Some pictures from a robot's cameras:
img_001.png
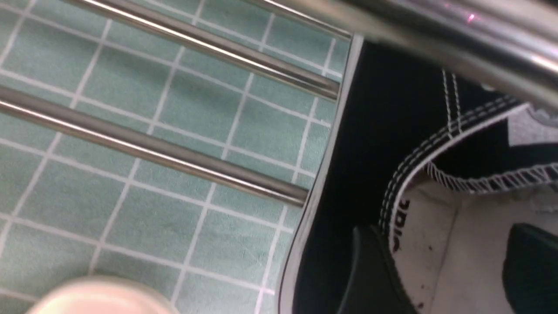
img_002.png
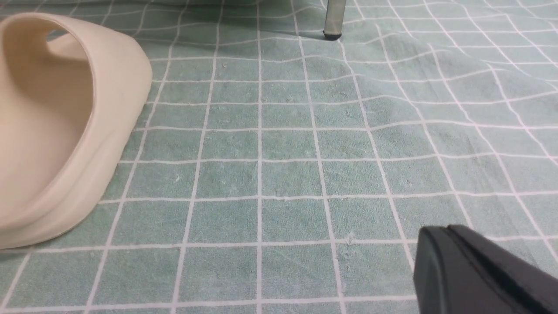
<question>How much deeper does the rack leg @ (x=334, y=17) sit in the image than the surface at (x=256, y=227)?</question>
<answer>0.184 m</answer>
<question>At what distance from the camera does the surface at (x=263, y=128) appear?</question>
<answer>0.348 m</answer>
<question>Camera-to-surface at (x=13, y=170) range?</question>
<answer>0.280 m</answer>
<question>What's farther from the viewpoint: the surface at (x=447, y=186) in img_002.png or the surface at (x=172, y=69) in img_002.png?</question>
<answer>the surface at (x=172, y=69) in img_002.png</answer>
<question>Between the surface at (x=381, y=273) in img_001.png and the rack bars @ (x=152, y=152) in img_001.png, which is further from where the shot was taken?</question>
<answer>the rack bars @ (x=152, y=152) in img_001.png</answer>
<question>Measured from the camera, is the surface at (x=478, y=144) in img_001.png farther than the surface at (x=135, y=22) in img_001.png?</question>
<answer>no</answer>
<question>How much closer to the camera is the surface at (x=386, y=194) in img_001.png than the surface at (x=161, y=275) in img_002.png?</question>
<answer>0.116 m</answer>
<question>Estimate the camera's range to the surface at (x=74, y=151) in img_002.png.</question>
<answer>0.264 m</answer>
